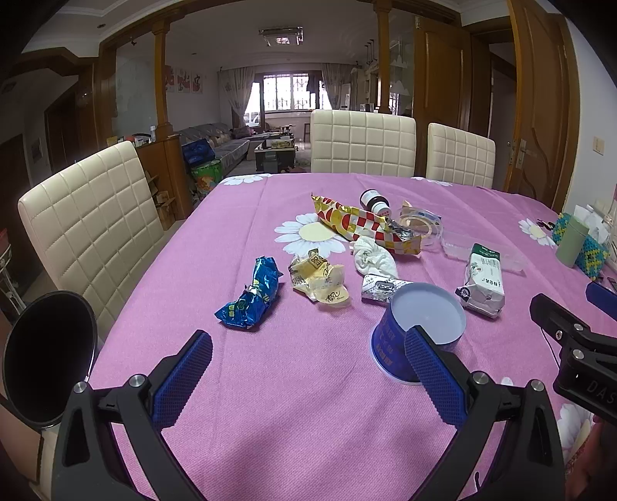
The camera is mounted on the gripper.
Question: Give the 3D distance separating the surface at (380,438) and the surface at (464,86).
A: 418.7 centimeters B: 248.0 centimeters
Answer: B

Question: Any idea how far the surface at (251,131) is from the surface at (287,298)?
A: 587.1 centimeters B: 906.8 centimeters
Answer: A

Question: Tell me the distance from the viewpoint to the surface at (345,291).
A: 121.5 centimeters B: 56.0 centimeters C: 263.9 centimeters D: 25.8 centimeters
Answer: D

